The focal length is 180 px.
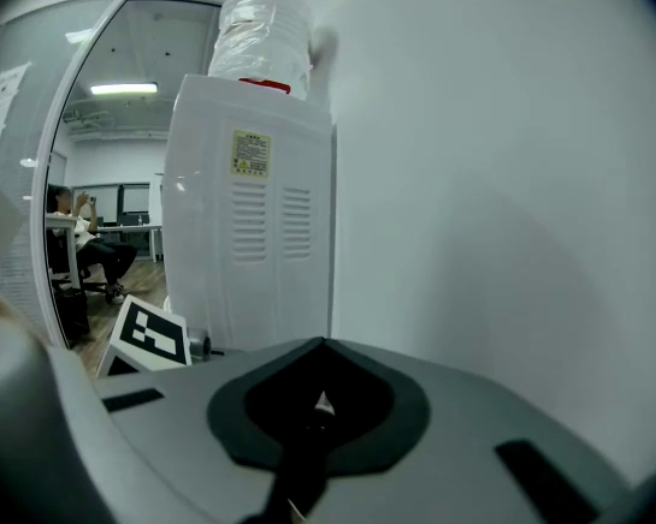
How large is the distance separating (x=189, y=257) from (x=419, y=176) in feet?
1.048

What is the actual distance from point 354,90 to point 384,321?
15.78 inches

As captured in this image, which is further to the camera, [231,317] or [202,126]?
[231,317]

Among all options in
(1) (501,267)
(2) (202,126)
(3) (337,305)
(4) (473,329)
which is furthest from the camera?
(3) (337,305)

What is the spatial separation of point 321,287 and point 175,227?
26.6 cm

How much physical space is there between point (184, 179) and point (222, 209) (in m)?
0.067

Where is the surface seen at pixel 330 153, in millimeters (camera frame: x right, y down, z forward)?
(4, -206, 311)

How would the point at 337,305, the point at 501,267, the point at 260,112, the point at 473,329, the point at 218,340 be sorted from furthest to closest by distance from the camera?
the point at 337,305
the point at 218,340
the point at 260,112
the point at 473,329
the point at 501,267

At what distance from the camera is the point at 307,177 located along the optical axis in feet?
0.970

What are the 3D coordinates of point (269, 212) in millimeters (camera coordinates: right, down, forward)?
(-93, -78, 271)

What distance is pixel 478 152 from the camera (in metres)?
0.132

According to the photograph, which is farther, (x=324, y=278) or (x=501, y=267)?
(x=324, y=278)

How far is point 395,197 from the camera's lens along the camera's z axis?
0.735 ft

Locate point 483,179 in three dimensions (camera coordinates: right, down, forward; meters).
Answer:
(0.153, -0.079, 0.135)

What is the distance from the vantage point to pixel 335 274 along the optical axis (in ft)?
1.152

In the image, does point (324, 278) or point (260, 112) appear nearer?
point (260, 112)

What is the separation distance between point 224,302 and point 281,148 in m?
0.259

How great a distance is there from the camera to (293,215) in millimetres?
295

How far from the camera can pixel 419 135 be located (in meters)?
0.180

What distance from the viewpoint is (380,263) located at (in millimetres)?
258

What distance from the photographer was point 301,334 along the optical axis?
353mm

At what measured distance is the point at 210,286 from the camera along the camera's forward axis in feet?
0.793

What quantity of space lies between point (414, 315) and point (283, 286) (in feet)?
0.696
